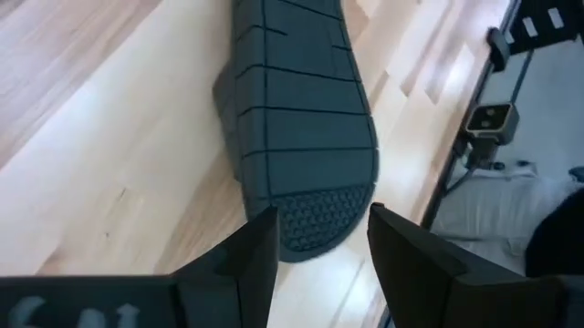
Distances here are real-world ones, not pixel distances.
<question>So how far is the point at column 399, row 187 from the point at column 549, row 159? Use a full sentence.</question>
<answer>Measured in 3D, the distance from the point at column 399, row 187 to the point at column 549, row 159 is 321.6 cm.</answer>
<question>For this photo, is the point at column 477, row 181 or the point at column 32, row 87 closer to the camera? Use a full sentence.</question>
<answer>In the comparison between the point at column 477, row 181 and the point at column 32, row 87, the closer to the camera is the point at column 32, row 87.</answer>
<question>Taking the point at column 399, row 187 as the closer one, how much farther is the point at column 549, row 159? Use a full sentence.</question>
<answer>From the camera, the point at column 549, row 159 is more distant than the point at column 399, row 187 by 233.9 cm.</answer>
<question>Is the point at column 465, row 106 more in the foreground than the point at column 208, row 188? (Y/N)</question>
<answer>N</answer>
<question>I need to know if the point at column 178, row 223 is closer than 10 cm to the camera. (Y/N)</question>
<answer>N</answer>
